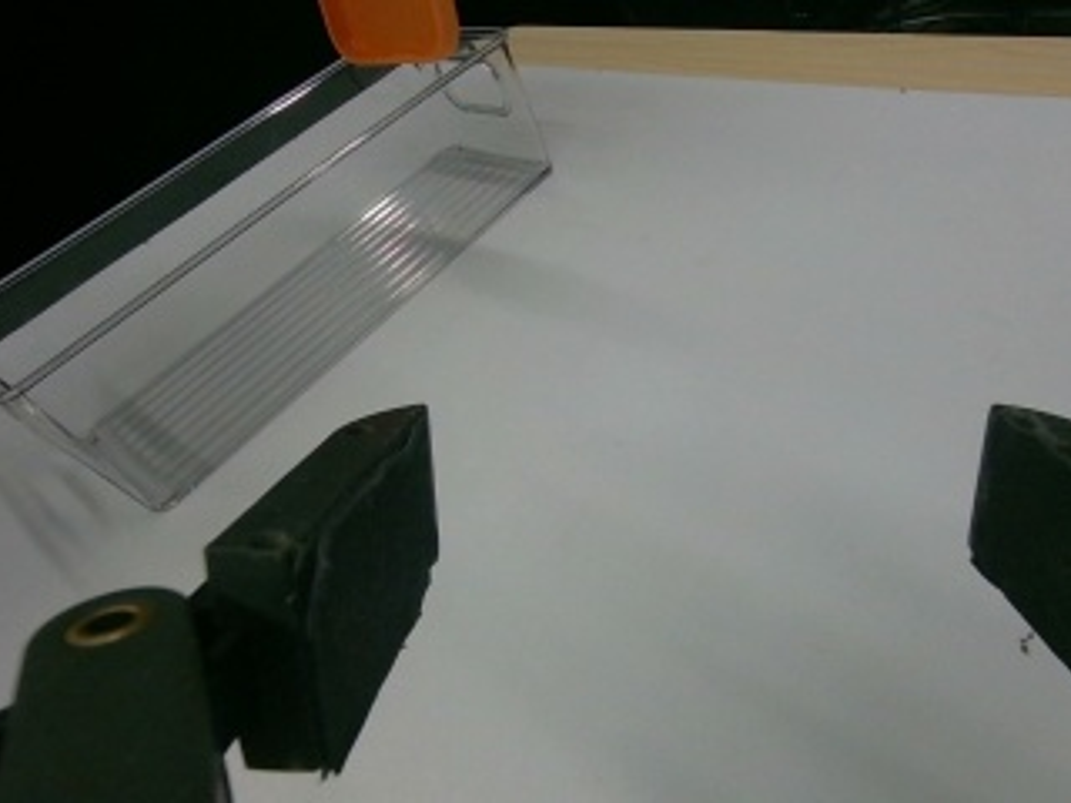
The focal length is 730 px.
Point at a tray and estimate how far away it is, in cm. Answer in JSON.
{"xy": [165, 326], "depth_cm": 37.7}
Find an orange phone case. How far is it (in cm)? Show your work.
Pixel: (420, 35)
Edge pixels: (329, 31), (456, 31)
Size in the image = 456 - 329 = 127 px
Real size: about 5.5 cm
Distance from the camera = focal length * real size / size in the image = 730 * 5.5 / 127 = 31.6 cm
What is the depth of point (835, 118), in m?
0.349
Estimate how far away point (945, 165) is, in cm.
30.2
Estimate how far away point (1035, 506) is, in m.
0.083
